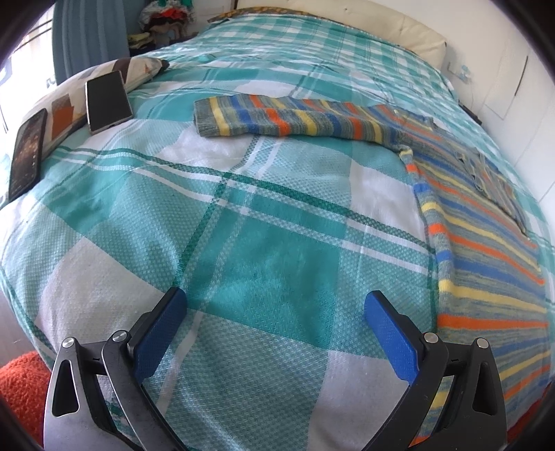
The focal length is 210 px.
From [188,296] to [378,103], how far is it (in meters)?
0.422

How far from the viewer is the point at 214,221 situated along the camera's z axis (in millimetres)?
130

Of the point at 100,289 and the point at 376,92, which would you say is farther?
the point at 376,92

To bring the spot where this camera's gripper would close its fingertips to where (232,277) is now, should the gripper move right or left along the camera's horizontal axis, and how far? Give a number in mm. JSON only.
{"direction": "left", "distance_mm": 21}

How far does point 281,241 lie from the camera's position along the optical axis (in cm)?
12.9

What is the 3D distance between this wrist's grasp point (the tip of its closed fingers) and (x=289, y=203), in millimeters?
57

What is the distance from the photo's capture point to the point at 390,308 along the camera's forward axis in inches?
3.11

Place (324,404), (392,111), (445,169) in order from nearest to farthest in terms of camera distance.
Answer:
(324,404) → (445,169) → (392,111)

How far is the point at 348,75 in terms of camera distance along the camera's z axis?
1.394 ft

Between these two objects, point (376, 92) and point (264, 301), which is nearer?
point (264, 301)

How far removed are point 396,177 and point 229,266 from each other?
0.184m

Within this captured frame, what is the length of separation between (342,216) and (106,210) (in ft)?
0.572

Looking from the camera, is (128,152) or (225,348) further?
(128,152)

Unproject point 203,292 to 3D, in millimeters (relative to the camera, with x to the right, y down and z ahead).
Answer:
(-36, 31, 99)

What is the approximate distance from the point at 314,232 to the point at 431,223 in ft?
0.378

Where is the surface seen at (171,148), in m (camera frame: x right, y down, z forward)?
(-0.096, -0.076, 0.174)

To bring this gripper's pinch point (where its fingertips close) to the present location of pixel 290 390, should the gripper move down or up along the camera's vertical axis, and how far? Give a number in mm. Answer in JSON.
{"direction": "down", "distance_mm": 36}

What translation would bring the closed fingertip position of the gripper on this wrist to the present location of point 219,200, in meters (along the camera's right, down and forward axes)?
(-0.037, -0.055, 0.012)

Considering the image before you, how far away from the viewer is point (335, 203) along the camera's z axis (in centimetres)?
15.3

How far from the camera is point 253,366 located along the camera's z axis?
80mm

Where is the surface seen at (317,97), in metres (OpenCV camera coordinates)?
(0.066, -0.205, 0.280)

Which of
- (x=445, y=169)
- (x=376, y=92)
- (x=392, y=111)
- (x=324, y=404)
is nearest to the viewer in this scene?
(x=324, y=404)

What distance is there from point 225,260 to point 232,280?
13mm

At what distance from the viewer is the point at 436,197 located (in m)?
0.170

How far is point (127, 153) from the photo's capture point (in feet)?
0.544

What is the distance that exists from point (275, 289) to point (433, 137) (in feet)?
1.236

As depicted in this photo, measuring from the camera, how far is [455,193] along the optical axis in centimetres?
18.8
